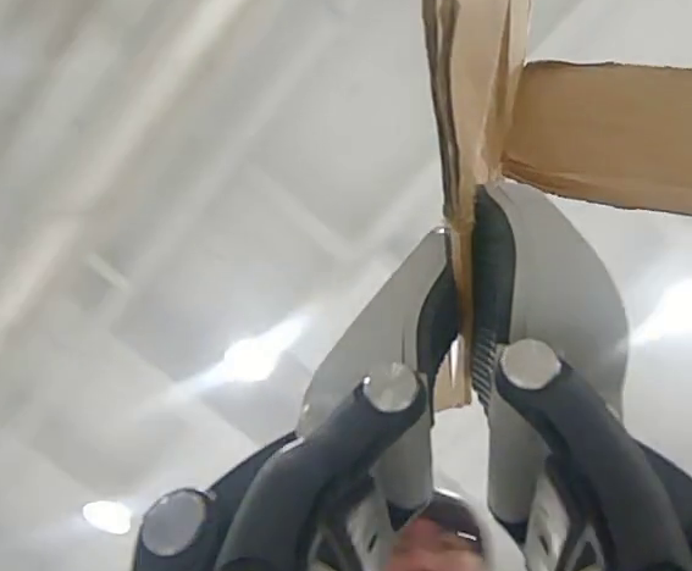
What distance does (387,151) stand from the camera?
4.06 m

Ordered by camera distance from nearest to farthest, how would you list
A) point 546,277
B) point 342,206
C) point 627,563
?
1. point 627,563
2. point 546,277
3. point 342,206

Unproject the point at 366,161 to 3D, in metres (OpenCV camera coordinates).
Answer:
(0.201, -0.858, 4.126)

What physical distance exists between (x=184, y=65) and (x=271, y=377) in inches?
98.13

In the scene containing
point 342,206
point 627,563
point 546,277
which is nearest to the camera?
point 627,563

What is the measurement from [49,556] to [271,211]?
4.07 metres

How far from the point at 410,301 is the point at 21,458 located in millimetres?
6493

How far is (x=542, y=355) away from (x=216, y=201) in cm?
459.8

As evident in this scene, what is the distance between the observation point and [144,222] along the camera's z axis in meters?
4.74

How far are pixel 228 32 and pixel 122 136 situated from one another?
1.06 metres

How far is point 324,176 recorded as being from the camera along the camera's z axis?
425.1cm

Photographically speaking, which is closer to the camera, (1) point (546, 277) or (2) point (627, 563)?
(2) point (627, 563)

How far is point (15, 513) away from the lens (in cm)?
594.7

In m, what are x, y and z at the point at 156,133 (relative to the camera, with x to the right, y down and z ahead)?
(-1.260, -1.038, 4.201)

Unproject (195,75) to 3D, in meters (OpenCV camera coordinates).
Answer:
(-0.952, -1.379, 3.947)

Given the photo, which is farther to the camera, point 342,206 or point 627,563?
point 342,206

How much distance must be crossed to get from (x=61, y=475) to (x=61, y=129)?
3.10m

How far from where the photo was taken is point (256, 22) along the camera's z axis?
3783mm

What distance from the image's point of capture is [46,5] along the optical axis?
4.00 metres

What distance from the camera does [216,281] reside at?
4.80 m

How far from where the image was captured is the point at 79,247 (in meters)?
4.77

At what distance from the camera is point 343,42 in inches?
150.54
